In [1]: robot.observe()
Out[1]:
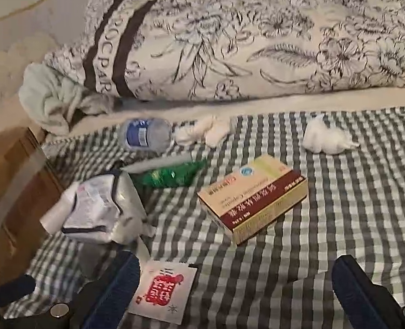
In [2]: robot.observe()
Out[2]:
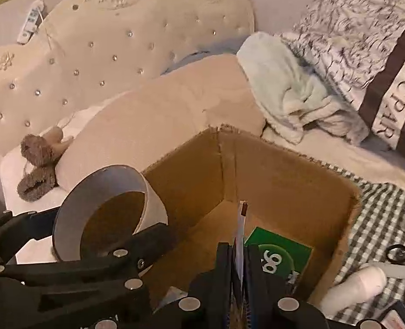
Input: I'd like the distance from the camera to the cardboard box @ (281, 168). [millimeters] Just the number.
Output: 333
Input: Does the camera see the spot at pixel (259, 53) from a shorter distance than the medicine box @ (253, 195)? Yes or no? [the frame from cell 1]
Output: no
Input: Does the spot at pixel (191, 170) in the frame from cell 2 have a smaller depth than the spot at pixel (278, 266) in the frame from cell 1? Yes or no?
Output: no
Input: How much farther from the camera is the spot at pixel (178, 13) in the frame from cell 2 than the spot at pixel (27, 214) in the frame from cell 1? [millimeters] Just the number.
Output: 815
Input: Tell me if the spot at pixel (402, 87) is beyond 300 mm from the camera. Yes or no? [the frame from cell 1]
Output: yes
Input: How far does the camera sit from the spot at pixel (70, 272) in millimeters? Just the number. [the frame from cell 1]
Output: 296
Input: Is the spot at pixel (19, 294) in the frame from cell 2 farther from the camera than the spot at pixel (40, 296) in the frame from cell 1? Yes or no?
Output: no
